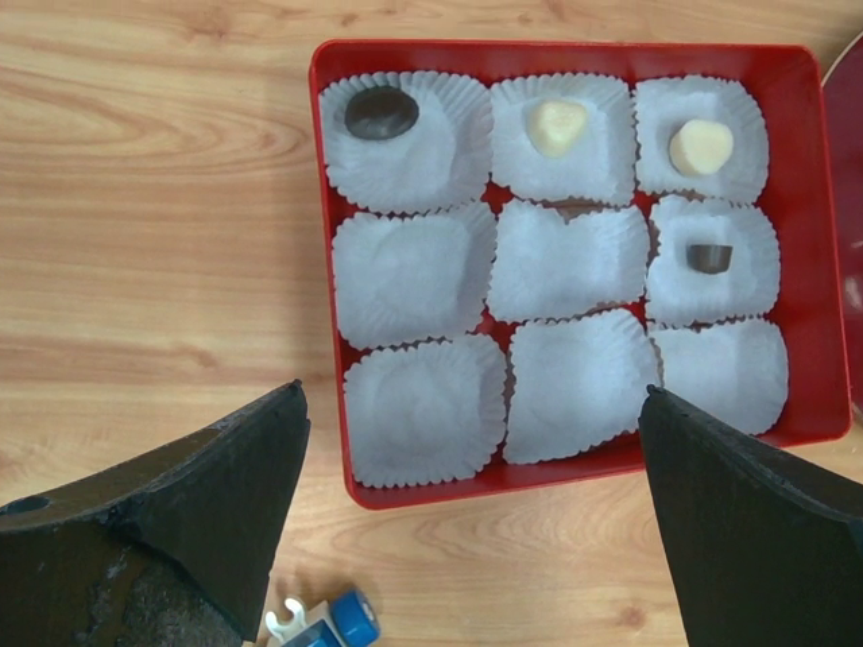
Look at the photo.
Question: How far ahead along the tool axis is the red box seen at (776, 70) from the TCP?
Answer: 220 mm

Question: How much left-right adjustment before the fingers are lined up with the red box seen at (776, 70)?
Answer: Right by 159 mm

